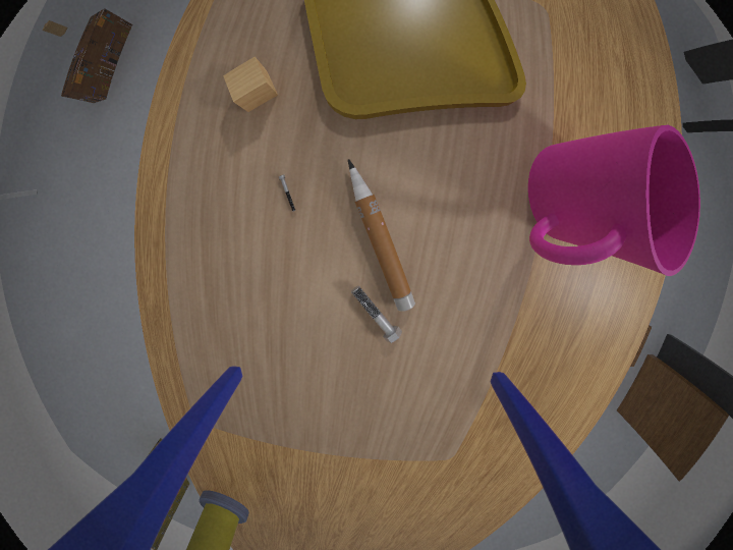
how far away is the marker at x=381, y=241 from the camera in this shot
Looks like 17.5 cm.
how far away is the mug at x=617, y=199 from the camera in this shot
Looks like 9.0 cm.
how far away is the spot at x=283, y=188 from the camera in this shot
Looks like 17.9 cm.
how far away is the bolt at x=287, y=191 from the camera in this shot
Looks like 17.6 cm.
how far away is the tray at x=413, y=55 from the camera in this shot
Looks like 14.8 cm.
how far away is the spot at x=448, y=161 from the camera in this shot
Looks like 17.3 cm.
